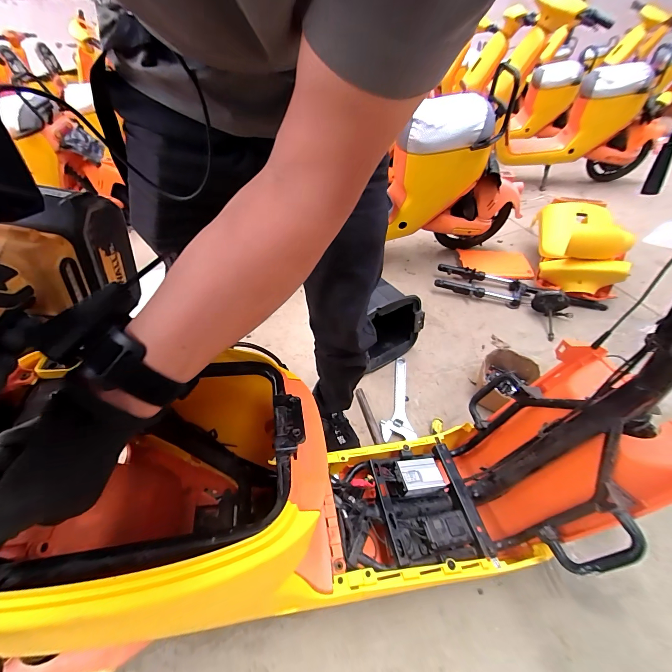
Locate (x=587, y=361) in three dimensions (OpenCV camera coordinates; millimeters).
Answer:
(524, 54, 634)

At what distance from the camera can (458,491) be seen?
2.189 ft

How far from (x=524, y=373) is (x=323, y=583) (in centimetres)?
81.8

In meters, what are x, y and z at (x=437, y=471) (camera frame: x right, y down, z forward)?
(0.233, 0.312, 0.702)

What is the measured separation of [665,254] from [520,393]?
169.8 cm

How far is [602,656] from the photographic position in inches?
22.15

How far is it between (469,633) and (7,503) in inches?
30.28

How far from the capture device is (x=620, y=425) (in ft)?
1.610

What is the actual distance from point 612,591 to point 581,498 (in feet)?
0.991

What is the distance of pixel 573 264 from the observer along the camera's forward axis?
1.313 m

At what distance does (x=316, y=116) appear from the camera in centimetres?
18.1

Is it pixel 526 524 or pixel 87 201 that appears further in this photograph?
pixel 526 524

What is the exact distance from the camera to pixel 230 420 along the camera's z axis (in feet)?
1.762

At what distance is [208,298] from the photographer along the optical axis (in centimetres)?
20.7

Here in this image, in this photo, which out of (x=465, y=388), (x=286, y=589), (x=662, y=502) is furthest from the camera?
(x=465, y=388)

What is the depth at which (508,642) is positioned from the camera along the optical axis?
0.579 metres

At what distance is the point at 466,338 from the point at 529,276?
1.832 feet

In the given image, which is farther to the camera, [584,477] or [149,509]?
[584,477]

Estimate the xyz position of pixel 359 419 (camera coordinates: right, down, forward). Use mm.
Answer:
(73, 261, 949)

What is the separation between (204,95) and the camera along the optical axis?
330mm

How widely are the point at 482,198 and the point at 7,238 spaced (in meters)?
1.616

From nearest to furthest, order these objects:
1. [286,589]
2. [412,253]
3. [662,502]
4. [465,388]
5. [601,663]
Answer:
[286,589], [662,502], [601,663], [465,388], [412,253]
